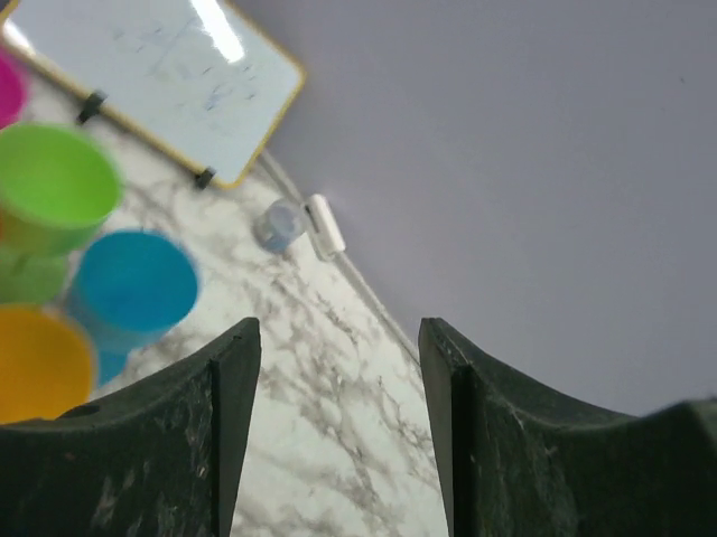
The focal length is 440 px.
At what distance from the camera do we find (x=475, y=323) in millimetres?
701

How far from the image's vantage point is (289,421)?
0.54 m

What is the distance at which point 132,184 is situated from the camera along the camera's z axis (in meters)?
0.53

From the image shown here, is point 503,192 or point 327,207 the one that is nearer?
point 503,192

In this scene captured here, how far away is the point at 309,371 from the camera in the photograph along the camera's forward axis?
58.8cm

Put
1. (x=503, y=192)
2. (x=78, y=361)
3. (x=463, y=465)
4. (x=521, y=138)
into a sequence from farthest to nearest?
(x=503, y=192), (x=521, y=138), (x=78, y=361), (x=463, y=465)

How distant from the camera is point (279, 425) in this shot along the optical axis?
52.4 centimetres

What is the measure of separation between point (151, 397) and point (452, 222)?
59.1cm

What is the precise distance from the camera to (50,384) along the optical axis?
282 millimetres

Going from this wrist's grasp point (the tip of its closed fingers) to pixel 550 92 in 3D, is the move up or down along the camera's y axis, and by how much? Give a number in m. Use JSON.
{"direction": "up", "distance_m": 0.226}

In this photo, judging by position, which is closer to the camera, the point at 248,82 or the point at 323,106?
the point at 248,82

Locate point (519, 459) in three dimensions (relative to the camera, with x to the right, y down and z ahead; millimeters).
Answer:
(23, 27, 63)

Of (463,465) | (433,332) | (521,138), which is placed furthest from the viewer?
(521,138)

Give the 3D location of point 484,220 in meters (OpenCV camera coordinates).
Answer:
(0.173, -0.069, 0.616)

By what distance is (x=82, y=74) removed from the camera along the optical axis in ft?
1.63

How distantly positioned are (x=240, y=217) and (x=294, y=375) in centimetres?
23.1

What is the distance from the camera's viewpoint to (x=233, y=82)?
58.5 cm

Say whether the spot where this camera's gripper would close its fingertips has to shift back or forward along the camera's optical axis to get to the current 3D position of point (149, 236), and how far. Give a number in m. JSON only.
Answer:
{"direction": "forward", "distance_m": 0.184}

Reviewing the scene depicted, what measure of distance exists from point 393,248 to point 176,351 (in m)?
0.36

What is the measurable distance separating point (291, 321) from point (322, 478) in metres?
0.20

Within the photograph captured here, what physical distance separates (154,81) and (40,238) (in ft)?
1.05

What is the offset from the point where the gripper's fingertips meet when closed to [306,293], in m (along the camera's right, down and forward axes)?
(-0.072, 0.015, 0.496)

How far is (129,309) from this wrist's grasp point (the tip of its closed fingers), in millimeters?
303

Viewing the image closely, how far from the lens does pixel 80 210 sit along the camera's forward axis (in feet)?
1.18

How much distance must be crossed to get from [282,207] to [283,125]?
15.8cm

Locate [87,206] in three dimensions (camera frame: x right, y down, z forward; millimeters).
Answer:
(-221, -52, 354)
